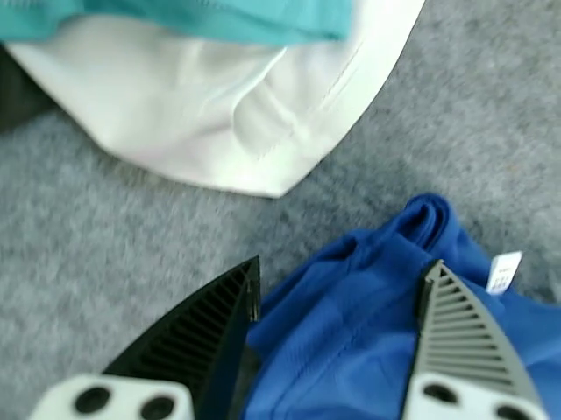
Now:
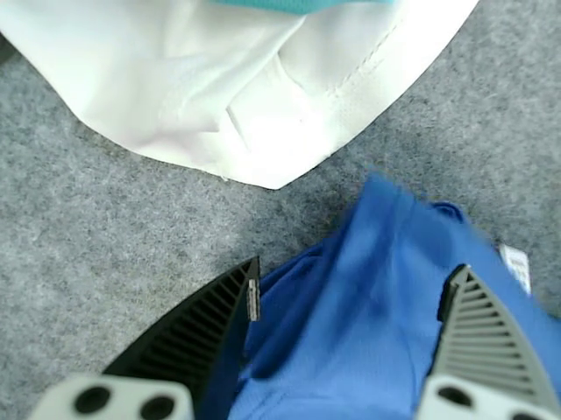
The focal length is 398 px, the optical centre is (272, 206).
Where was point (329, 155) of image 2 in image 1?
[318, 161]
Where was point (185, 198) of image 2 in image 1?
[197, 217]
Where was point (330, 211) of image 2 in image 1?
[327, 214]
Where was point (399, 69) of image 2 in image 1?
[363, 86]
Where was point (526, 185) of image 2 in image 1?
[485, 171]
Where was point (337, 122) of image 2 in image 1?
[321, 134]
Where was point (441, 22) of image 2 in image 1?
[388, 48]
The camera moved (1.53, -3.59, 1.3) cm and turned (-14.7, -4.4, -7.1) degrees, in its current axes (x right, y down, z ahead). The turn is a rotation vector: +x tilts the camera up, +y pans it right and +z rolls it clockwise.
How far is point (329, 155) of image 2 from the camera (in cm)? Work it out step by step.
In image 1: (318, 161)
Lens distortion: small
With the camera's turn undone = (318, 161) rotated by (14.7, 4.4, 7.1) degrees = (366, 60)
Shift in y = 60 − 155 = -95 px
Pixels from centre = 60 − 206 = -146 px
Depth = (focal length × move down − pixels from centre × move ahead) / shift = (398 × (-3.59) − (-146) × 1.3) / (-95) = (-1428.82 − (-189.8)) / (-95) = -1239.02 / (-95) = 13.0 cm
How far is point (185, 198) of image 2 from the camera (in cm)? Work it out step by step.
In image 1: (197, 217)
Lens distortion: small
With the camera's turn undone = (197, 217) rotated by (14.7, 4.4, 7.1) degrees = (232, 106)
Shift in y = 106 − 198 = -92 px
Pixels from centre = 106 − 206 = -100 px
Depth = (focal length × move down − pixels from centre × move ahead) / shift = (398 × (-3.59) − (-100) × 1.3) / (-92) = (-1428.82 − (-130)) / (-92) = -1298.82 / (-92) = 14.1 cm
